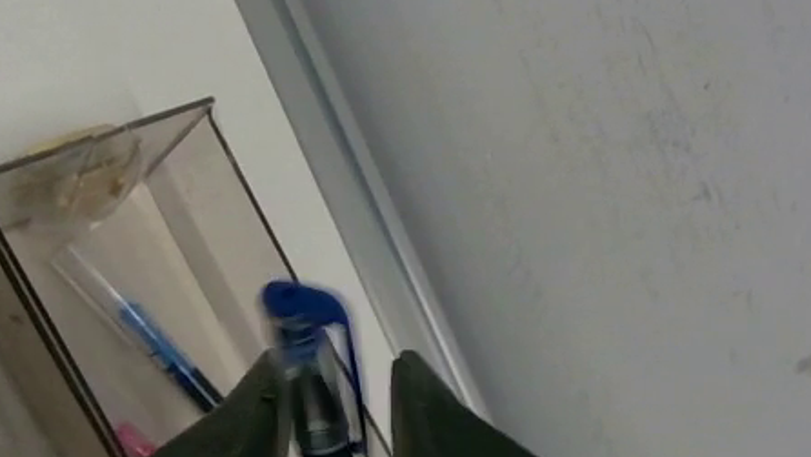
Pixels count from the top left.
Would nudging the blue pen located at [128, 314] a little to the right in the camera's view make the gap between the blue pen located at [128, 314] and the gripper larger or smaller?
smaller
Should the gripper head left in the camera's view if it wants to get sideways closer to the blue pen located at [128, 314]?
yes
